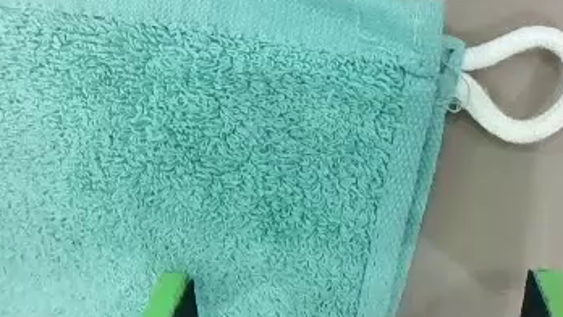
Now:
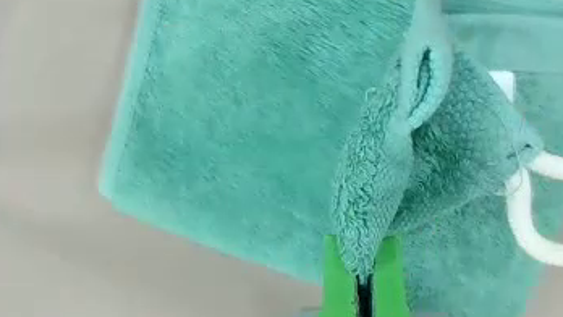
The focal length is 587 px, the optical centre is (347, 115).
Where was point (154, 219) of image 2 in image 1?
out of view
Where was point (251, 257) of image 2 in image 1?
out of view
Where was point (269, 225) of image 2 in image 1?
out of view
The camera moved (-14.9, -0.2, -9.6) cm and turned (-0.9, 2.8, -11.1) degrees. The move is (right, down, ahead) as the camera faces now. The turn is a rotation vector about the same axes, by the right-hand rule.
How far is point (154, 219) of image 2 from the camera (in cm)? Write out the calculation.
In image 1: out of view, so can't triangulate
Depth ~ 27.5 cm
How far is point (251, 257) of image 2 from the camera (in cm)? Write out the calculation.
In image 1: out of view, so can't triangulate
Depth ~ 27.7 cm
